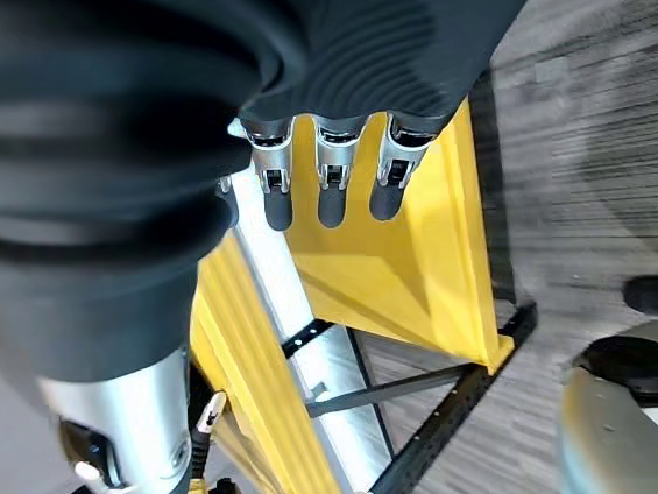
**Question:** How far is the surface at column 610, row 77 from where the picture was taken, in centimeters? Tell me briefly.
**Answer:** Along the camera's viewing axis, the surface at column 610, row 77 is 48.9 centimeters out.

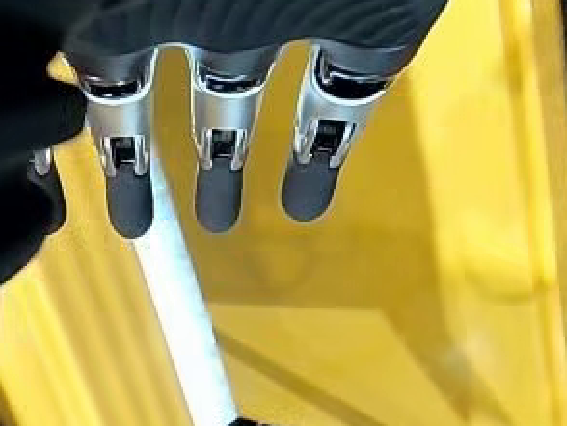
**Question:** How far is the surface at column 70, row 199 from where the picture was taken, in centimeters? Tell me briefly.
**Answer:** Along the camera's viewing axis, the surface at column 70, row 199 is 20.3 centimeters out.

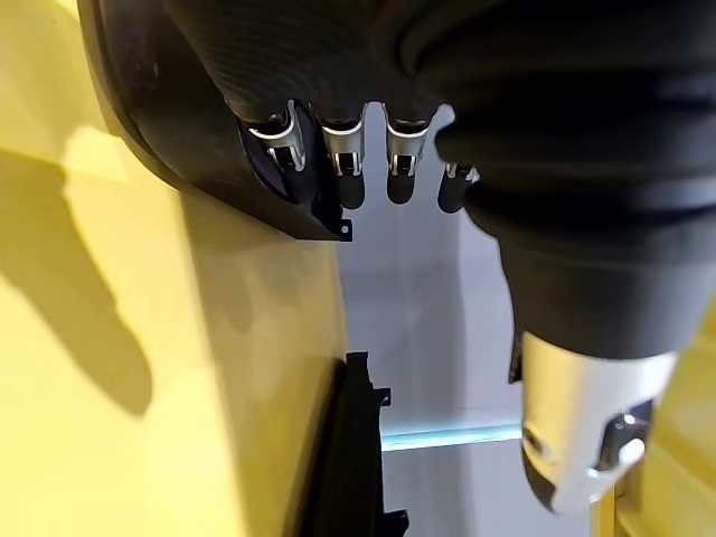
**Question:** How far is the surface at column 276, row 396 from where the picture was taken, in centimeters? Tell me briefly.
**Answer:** Along the camera's viewing axis, the surface at column 276, row 396 is 22.0 centimeters out.

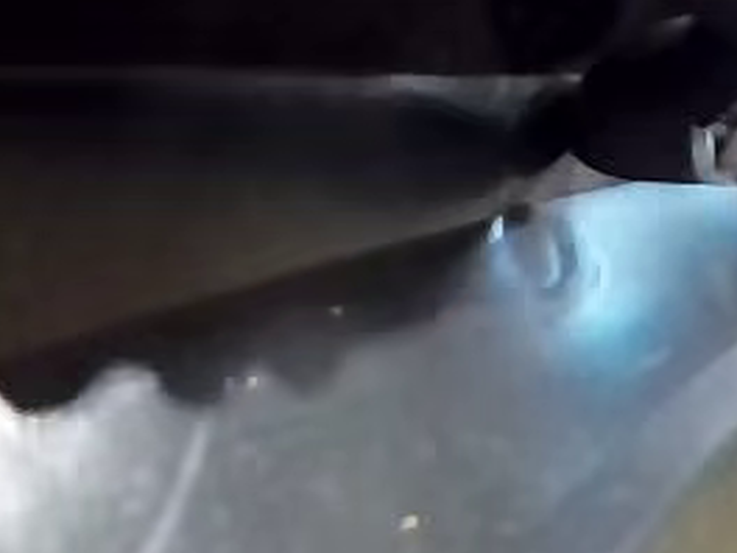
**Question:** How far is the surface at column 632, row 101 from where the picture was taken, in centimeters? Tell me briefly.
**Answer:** Along the camera's viewing axis, the surface at column 632, row 101 is 10.6 centimeters out.

